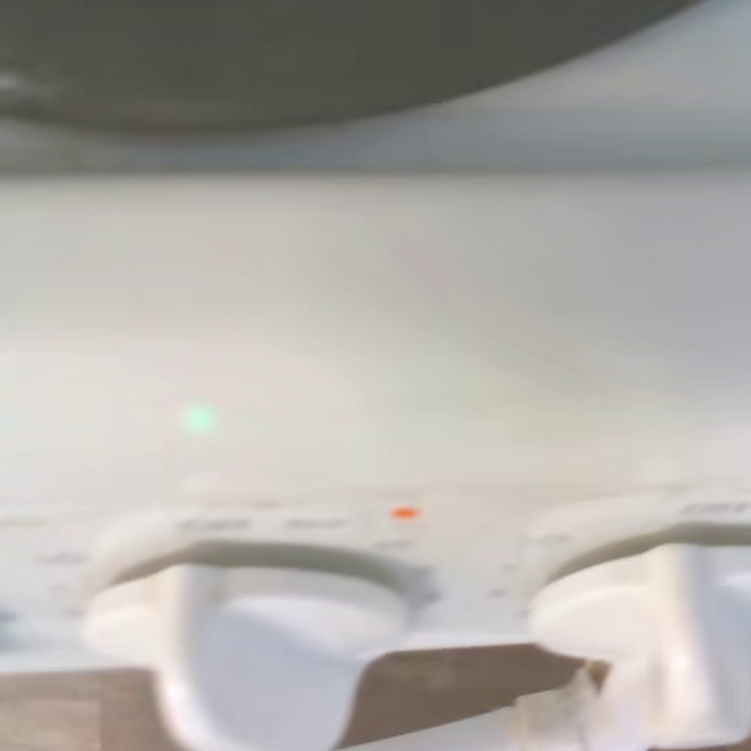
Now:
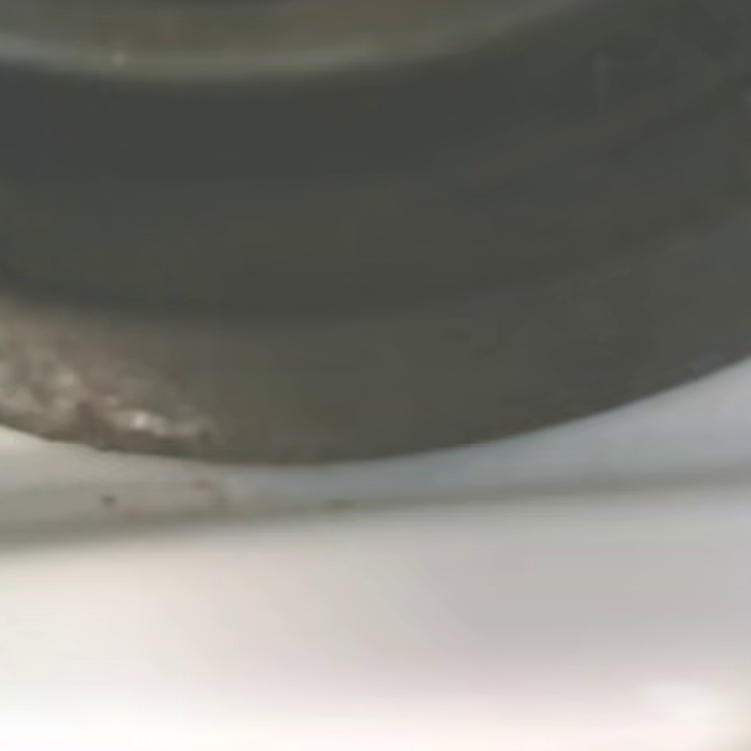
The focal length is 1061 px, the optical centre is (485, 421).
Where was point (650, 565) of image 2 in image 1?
[459, 231]
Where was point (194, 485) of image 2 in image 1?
[58, 152]
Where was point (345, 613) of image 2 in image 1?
[183, 257]
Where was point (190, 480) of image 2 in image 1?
[55, 147]
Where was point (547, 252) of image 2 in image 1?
out of view
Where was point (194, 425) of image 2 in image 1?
[51, 87]
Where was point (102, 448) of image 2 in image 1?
out of view
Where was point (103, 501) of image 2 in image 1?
out of view
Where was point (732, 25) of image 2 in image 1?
out of view
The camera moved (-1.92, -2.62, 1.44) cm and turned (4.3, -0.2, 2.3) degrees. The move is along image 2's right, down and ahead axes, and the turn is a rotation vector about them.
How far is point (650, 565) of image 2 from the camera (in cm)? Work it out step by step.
Same point in image 1: (459, 231)
Lens distortion: small
Without the rotation = (459, 231) rotated by (-4.3, 0.2, -2.3) degrees = (457, 313)
Shift in y = 313 - 565 = -252 px
Pixels from centre = 313 - 421 = -108 px
Depth = (focal length * move down - pixels from centre * move ahead) / shift = (1061 * (-2.62) - (-108) * 1.44) / (-252) = (-2779.82 - (-155.52)) / (-252) = -2624.3 / (-252) = 10.4 cm
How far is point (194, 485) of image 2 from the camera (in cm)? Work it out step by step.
Same point in image 1: (58, 152)
Lens distortion: small
Without the rotation = (58, 152) rotated by (-4.3, 0.2, -2.3) degrees = (60, 252)
Shift in y = 252 - 485 = -233 px
Pixels from centre = 252 - 421 = -169 px
Depth = (focal length * move down - pixels from centre * move ahead) / shift = (1061 * (-2.62) - (-169) * 1.44) / (-233) = (-2779.82 - (-243.36)) / (-233) = -2536.46 / (-233) = 10.9 cm
